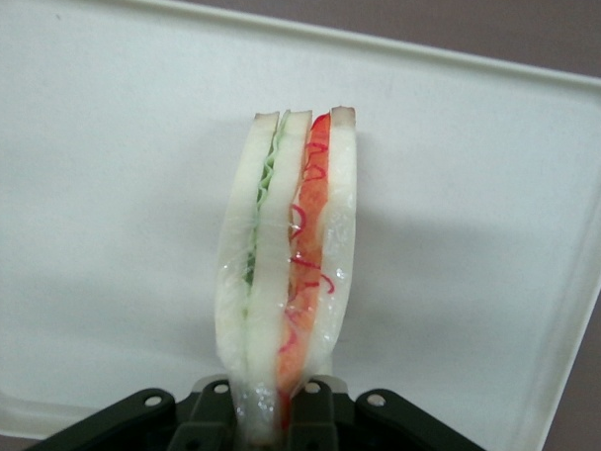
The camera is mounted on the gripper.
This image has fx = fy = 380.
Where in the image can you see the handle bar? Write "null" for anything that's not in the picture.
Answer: null
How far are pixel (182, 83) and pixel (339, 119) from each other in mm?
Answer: Roughly 93 millimeters in a straight line.
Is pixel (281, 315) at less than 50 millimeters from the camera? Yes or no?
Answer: no
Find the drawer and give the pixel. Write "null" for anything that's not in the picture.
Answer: null
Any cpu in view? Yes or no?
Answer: no
